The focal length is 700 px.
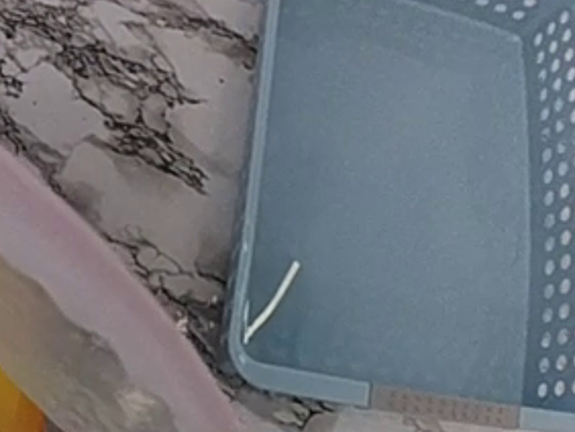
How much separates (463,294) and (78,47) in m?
0.274

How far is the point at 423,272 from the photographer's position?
0.412 metres

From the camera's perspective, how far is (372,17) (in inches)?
18.15

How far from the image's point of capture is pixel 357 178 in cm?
42.0

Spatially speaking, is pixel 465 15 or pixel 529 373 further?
pixel 465 15

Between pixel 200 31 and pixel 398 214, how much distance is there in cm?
16.4

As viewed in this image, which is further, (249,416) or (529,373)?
(529,373)

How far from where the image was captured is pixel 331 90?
1.423 feet

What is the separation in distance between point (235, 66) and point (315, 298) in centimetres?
14.9

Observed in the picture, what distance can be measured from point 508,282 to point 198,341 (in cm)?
19.7

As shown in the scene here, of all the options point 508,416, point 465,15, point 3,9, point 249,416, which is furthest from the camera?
point 465,15

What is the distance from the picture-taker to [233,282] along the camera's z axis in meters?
0.305

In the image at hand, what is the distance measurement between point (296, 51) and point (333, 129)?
0.182ft

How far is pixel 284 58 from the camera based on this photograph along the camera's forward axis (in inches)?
17.03

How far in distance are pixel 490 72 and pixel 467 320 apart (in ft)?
0.577

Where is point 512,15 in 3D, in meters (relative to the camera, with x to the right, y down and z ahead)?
(0.162, -0.142, 0.471)

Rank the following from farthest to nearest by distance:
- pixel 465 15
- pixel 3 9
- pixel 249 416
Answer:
1. pixel 465 15
2. pixel 3 9
3. pixel 249 416

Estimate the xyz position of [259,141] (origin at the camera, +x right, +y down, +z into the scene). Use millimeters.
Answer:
(-12, -34, 318)

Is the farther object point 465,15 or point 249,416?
point 465,15

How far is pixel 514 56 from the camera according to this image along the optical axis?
1.591 ft

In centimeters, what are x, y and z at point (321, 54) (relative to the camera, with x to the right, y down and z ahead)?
(2.3, -10.2, 44.0)

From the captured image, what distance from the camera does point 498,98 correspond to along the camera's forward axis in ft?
1.536

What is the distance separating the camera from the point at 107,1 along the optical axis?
1.368ft
